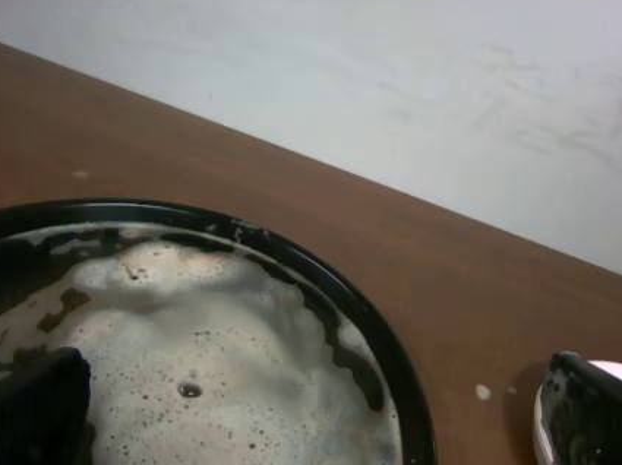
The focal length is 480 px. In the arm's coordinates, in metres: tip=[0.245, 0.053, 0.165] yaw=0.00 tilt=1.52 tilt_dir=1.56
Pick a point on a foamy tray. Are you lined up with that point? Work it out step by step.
Foamy tray: at (379, 345)
Spot straight below the gripper: below the picture
Error right in the picture ≈ 0.091 m
Error up in the picture ≈ 0.194 m
Picture right, in the arm's axes = (cos(yaw), sin(yaw)) = (cos(0.00), sin(0.00)) = (1.000, 0.000)
Picture up, in the arm's axes = (-sin(yaw), cos(yaw)) = (0.000, 1.000)
Move = error right · picture right + error up · picture up = 0.091 · (1.000, 0.000) + 0.194 · (0.000, 1.000) = (0.091, 0.194) m
Goal = tip + move = (0.245, 0.053) + (0.091, 0.194) = (0.336, 0.247) m
Length of the move = √(0.091² + 0.194²) = 0.214 m
Lined up (within 0.02 m)? 0.214 ≥ 0.02, so no
